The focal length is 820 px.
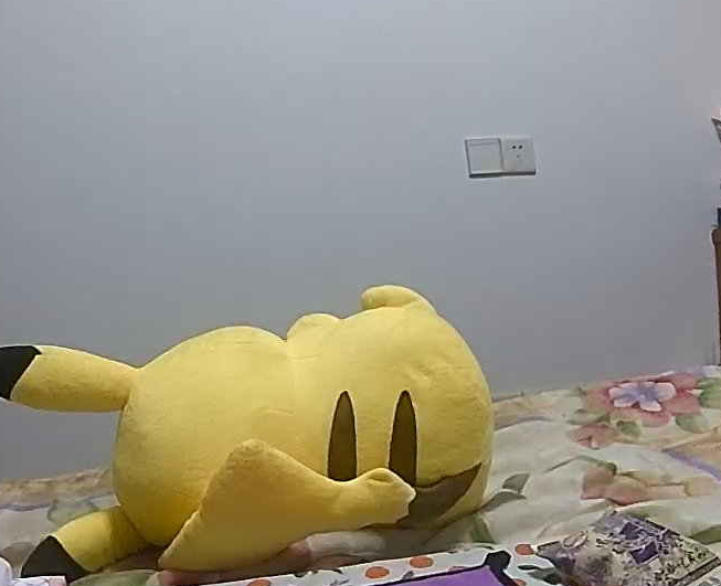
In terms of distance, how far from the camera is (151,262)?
179.4cm

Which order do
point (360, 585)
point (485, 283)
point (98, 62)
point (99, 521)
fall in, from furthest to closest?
point (485, 283) → point (98, 62) → point (99, 521) → point (360, 585)

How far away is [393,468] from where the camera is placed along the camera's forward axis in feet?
2.521

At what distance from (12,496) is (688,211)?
69.40 inches

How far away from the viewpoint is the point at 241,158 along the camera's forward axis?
1.825 metres

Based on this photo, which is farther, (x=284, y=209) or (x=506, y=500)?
(x=284, y=209)

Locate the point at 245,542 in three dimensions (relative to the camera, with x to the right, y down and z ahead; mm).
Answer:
(-99, 218, 692)

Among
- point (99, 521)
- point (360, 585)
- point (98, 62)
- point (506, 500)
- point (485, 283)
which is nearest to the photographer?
point (360, 585)

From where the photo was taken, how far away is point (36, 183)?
1.732 m

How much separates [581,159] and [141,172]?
1.044m

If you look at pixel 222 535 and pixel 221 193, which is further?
pixel 221 193

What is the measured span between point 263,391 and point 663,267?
1551mm

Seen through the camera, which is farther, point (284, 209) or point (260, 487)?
point (284, 209)

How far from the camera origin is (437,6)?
1901 mm

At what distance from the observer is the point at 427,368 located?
79.5 centimetres

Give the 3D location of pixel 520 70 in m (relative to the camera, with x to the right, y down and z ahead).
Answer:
(0.398, -0.555, 1.947)

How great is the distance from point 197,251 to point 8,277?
429mm

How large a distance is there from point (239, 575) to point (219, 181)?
48.62 inches

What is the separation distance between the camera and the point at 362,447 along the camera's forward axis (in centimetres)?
77.1

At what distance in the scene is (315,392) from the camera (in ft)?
2.598

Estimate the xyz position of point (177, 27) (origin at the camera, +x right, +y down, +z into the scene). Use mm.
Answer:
(-389, -620, 1782)

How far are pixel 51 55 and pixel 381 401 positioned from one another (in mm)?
1345

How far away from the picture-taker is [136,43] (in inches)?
69.48
